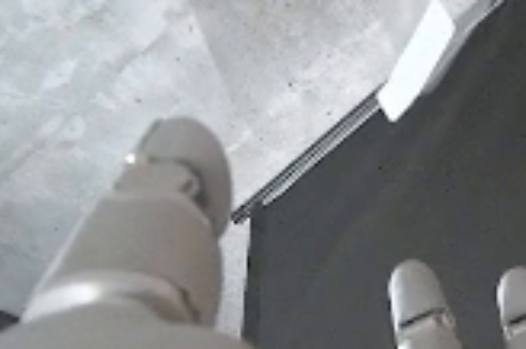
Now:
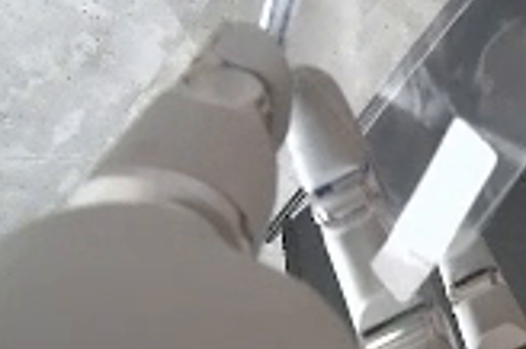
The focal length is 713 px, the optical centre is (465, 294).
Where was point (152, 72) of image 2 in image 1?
[151, 37]
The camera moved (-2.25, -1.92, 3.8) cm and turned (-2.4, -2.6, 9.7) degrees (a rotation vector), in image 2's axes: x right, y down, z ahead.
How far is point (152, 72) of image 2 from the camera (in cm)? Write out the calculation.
Match in image 1: (151, 37)
Lens distortion: small, but non-square pixels can throw off triangulation
Depth by eye: about 97.9 cm
